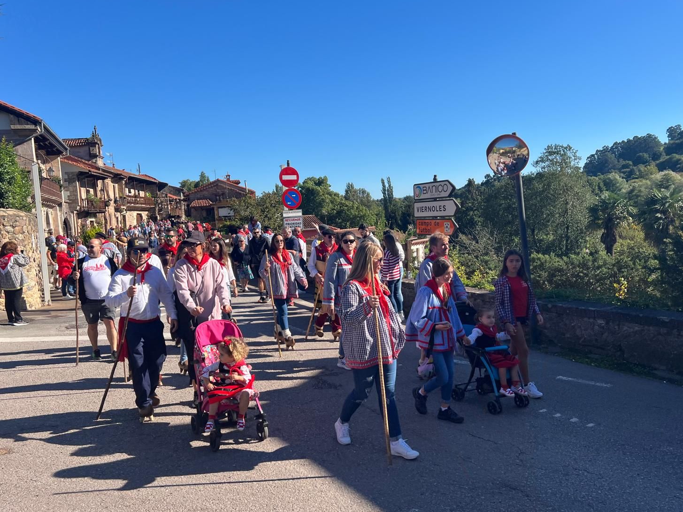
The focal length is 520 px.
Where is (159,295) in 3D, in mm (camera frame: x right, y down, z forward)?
(-1874, 412, 5313)

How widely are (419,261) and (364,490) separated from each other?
28.7 ft

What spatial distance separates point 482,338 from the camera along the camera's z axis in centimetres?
548

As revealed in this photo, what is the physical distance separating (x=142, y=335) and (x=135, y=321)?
0.15 metres

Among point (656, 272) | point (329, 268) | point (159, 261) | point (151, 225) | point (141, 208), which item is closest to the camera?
point (159, 261)

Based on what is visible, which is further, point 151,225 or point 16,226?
point 151,225

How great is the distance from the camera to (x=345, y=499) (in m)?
3.58

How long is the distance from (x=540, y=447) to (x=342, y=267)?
11.1 ft

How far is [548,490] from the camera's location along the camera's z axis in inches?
144

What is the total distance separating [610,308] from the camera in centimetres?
685

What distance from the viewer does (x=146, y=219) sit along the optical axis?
197ft

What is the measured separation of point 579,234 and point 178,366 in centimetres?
5515

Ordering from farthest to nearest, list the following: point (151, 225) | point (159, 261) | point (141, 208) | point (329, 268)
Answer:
point (141, 208)
point (151, 225)
point (329, 268)
point (159, 261)

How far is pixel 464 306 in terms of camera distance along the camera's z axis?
5764mm

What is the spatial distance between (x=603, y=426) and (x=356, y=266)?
108 inches

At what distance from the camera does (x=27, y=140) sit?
1937 centimetres

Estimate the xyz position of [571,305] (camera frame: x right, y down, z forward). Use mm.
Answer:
(3156, 685, 7196)

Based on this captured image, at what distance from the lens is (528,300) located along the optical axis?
18.5 feet

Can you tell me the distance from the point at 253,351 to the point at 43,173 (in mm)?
27062

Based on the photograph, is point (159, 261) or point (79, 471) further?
point (159, 261)

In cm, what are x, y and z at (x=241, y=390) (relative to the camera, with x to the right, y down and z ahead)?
(-88, 118, 455)

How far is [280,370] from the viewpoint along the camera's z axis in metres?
6.76
